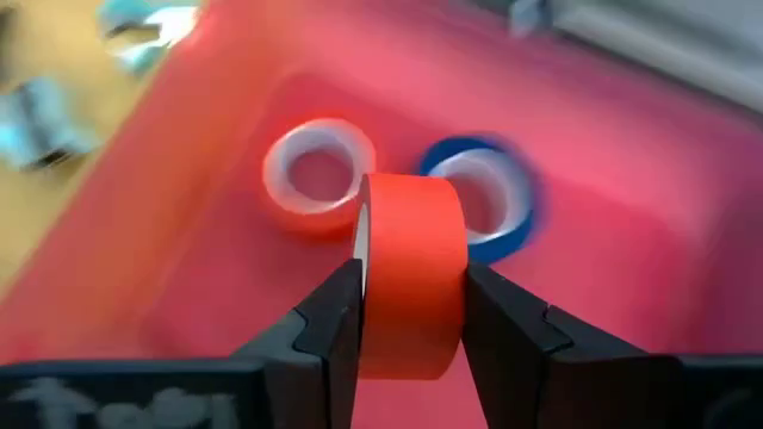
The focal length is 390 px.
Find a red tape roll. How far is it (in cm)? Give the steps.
Location: (409, 228)
Endpoints: (410, 176), (410, 378)
Apparent size = 378 − 176 = 202 px
Real size ≈ 5.5 cm
Distance = focal length × real size ÷ apparent size = 390 × 5.5 ÷ 202 = 10.6 cm
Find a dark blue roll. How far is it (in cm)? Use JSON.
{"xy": [467, 155], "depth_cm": 19.1}
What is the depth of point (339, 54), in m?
0.220
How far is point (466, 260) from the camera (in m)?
0.097
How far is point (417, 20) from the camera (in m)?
0.230
